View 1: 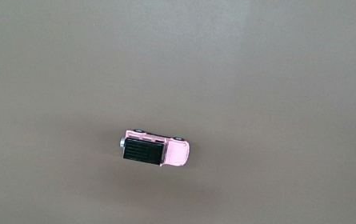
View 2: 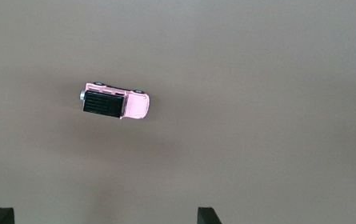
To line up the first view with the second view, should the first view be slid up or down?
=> up
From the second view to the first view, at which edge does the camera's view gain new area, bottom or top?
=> top
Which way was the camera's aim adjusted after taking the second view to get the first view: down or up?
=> up
